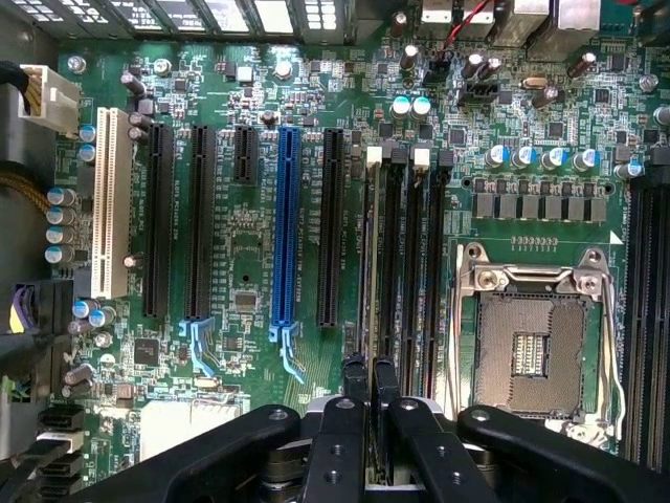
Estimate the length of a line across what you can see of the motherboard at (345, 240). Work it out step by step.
True span ~ 27.2 cm
Edge pixels: (49, 259), (627, 223)
Apparent span = sqrt((627 - 49)**2 + (259 - 223)**2) = 579 px
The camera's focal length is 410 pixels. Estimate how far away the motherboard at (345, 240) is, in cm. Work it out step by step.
Distance from the camera = focal length * true span / apparent span = 410 * 27.2 / 579 = 19.3 cm
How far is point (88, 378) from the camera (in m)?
0.20
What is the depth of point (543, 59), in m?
0.19
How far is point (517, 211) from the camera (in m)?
0.19
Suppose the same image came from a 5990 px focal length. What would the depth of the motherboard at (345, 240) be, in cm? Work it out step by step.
Distance from the camera = focal length * true span / apparent span = 5990 * 27.2 / 579 = 281.4 cm
